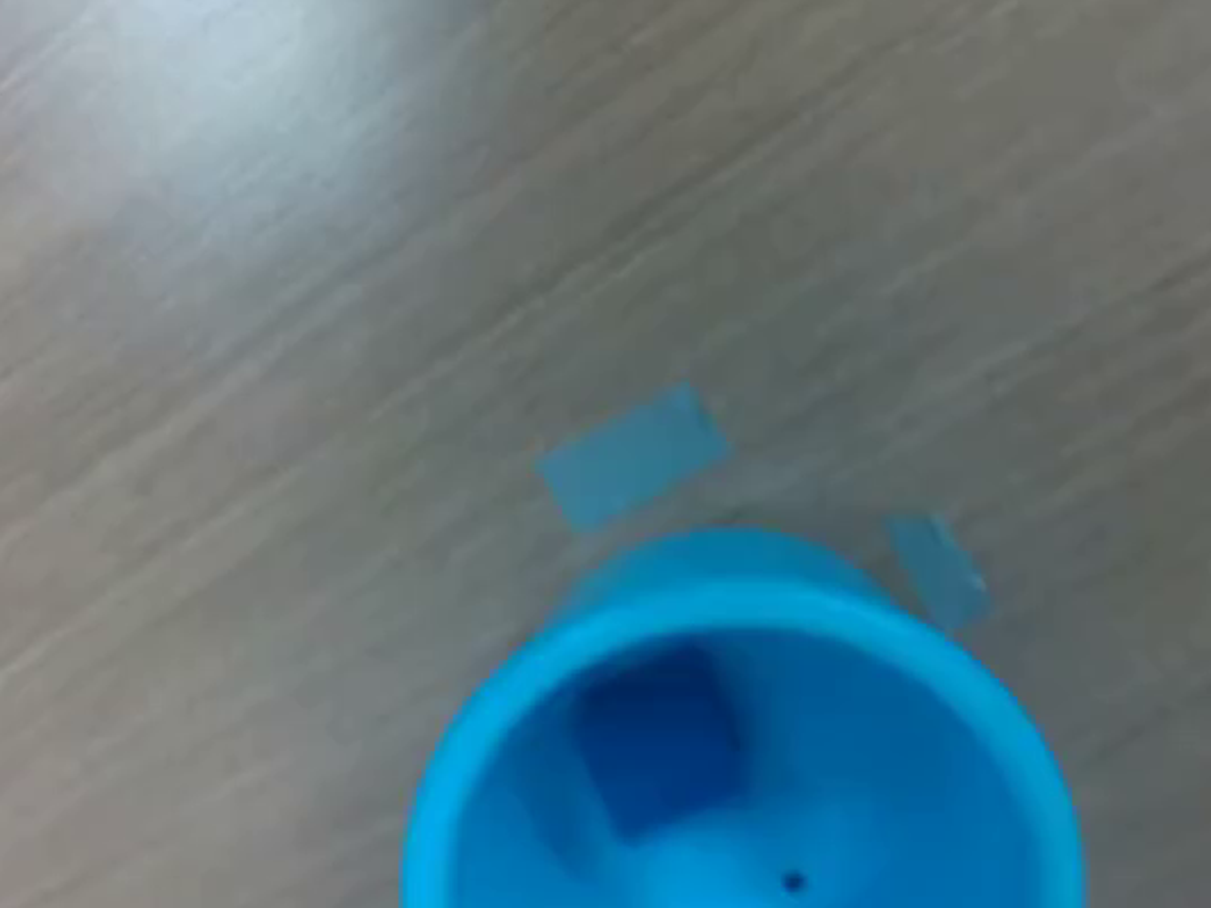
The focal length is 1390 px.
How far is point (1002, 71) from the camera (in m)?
0.242
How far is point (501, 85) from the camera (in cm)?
24.6
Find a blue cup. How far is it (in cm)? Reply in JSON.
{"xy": [740, 795], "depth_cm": 27.4}
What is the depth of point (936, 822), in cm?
25.7
